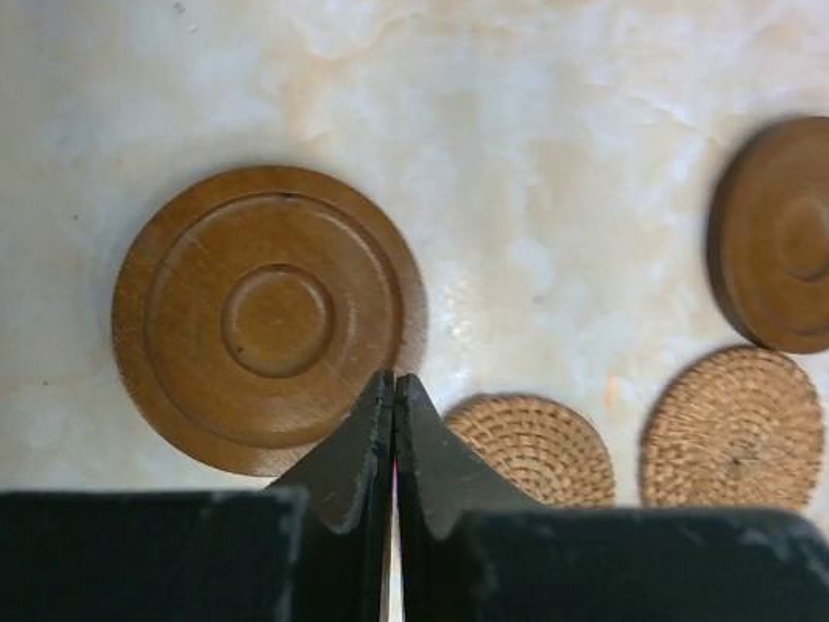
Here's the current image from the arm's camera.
How far is the woven tan coaster @ x=736, y=431 laterally from where the fingertips are?
Approximately 163 millimetres to the right.
remaining fingertip advance to the woven tan coaster @ x=736, y=431?
63 millimetres in the pointing direction.
